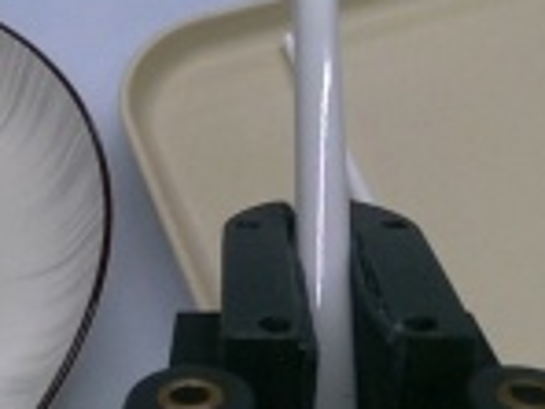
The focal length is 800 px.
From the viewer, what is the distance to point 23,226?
0.201 metres

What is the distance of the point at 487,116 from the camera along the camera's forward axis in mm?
242

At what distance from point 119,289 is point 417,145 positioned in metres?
0.094

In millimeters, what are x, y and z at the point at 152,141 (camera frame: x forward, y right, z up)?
(227, -34, 18)

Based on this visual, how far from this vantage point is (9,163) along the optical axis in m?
0.211

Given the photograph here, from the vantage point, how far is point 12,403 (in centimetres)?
16.9

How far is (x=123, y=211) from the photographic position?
217mm

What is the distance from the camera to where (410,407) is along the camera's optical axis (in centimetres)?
7.5

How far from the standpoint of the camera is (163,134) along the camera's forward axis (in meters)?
0.231

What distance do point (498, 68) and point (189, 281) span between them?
126 mm

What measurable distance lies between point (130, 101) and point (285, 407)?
0.163 m

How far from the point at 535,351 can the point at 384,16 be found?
0.404ft

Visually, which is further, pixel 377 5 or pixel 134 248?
pixel 377 5

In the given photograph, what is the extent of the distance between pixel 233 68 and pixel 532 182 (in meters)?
0.094

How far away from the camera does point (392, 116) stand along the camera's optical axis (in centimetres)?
23.9

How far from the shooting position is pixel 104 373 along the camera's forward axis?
188mm

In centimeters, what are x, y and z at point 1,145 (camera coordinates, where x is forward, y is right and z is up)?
(21.5, -7.4, 1.6)

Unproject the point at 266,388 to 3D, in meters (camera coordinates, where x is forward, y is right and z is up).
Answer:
(0.075, -0.001, -0.017)

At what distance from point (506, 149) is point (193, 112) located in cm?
9.1

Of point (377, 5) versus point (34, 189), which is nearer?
point (34, 189)
